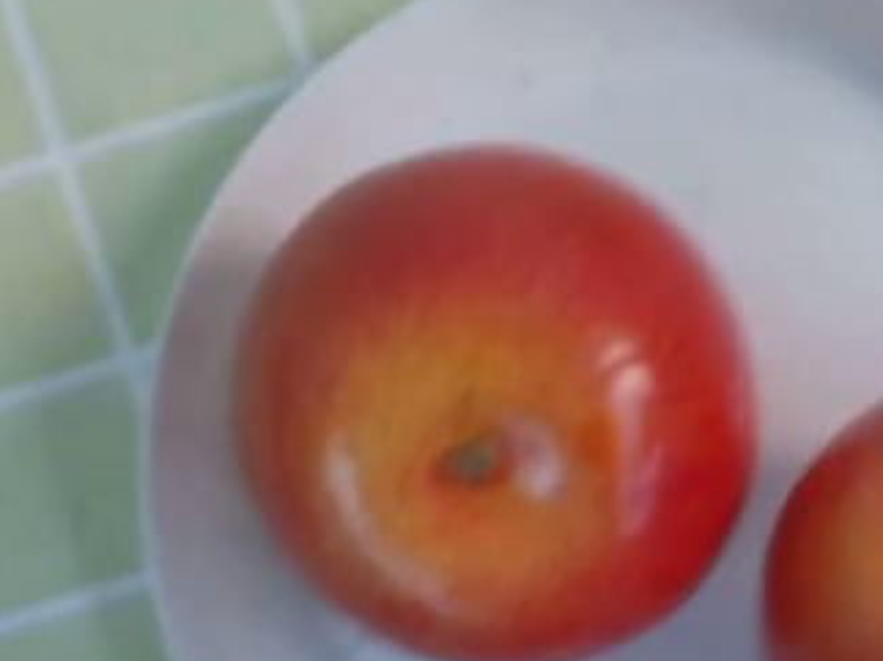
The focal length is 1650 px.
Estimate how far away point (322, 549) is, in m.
0.230
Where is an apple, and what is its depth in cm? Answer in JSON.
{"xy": [494, 393], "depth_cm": 22.0}
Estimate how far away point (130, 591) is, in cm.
30.2
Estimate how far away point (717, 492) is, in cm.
24.2
